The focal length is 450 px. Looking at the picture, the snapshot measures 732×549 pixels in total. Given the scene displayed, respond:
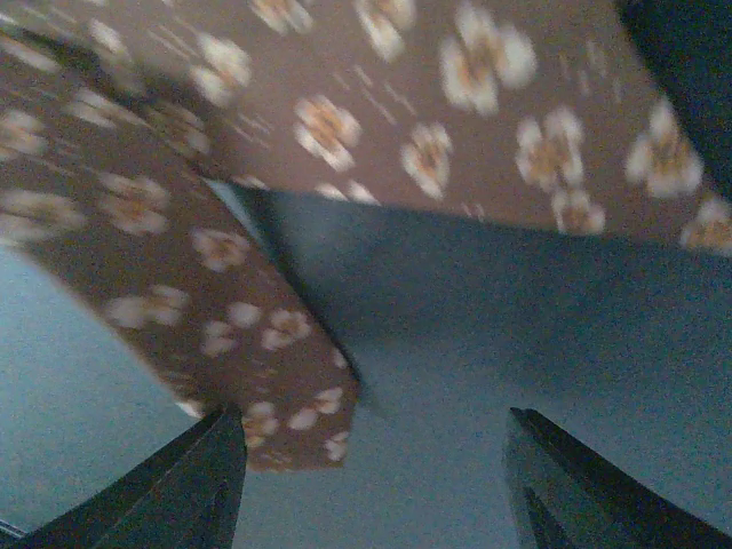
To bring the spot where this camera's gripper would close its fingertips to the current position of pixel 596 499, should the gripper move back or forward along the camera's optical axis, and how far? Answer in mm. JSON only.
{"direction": "back", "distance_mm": 37}

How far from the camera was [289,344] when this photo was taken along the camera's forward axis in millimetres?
102

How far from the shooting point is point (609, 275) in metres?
0.081

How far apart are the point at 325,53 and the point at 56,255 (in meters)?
0.055

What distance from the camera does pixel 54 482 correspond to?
0.214 metres

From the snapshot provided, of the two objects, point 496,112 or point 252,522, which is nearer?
point 496,112

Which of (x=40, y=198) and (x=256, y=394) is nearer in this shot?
(x=40, y=198)

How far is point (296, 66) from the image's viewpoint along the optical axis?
0.241 feet

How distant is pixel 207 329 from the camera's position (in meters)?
0.090

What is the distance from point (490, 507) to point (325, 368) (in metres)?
0.069

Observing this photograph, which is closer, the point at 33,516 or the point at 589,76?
the point at 589,76

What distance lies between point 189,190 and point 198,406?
0.043 meters

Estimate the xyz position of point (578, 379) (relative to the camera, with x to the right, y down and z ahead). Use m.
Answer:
(0.047, 0.022, 0.095)

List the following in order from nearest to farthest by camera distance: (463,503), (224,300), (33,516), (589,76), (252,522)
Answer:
(589,76)
(224,300)
(463,503)
(252,522)
(33,516)

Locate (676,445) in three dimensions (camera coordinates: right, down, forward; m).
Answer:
(0.070, 0.038, 0.099)

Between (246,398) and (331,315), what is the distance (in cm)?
2.6

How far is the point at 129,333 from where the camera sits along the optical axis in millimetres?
80

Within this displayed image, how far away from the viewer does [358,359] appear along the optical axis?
4.34 inches

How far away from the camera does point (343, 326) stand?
0.105 meters

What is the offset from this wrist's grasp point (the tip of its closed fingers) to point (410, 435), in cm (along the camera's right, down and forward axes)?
(1.0, 1.0, 2.6)

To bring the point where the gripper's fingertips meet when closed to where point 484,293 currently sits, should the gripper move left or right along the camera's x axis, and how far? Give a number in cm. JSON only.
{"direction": "right", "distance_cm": 2.2}

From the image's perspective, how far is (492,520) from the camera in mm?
134

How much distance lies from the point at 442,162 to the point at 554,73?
0.069ft

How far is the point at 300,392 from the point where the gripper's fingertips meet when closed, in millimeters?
21

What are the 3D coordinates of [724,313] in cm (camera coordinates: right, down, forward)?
(6.5, 0.7, 7.9)

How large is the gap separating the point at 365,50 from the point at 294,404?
77mm

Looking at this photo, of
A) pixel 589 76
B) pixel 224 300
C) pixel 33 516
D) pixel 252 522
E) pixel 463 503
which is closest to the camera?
pixel 589 76
